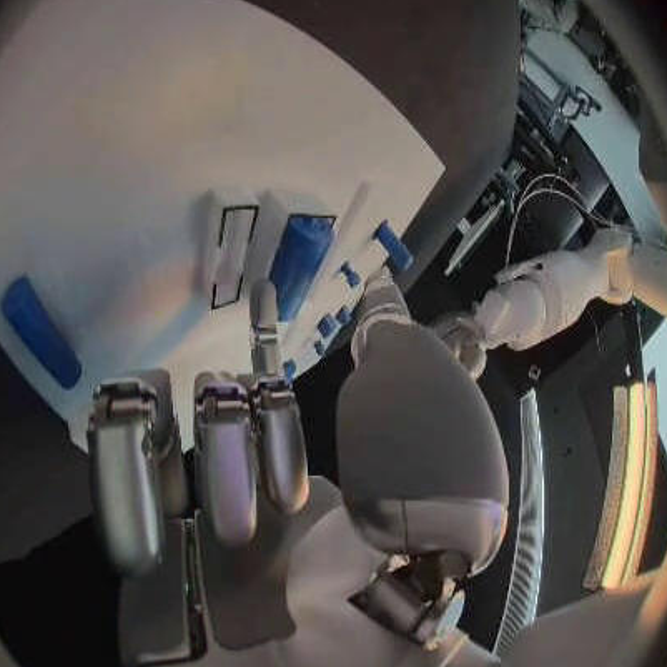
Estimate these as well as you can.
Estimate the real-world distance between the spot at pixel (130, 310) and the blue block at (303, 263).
Somewhere around 101 mm.
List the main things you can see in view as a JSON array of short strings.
["white table surface", "blue pieces", "black rectangular outlines", "robot fingers", "white robot arm", "cables", "bright light strip"]
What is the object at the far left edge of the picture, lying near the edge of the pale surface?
It is a long blue piece with rounded ends.
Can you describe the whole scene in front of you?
My metallic and grey robot hand reaches over a pale surface that holds several blue pieces and some black rectangular outlines. Another pale robot arm is visible on the right, with cables and equipment in the dark background behind it. A bright, warm-coloured strip glows near the lower right.
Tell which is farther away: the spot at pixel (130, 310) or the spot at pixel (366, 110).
The spot at pixel (366, 110) is deeper.
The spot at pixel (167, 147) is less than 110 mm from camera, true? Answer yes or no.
yes
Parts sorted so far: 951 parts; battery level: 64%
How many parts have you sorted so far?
951 parts
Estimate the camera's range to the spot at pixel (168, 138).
Around 58 mm.
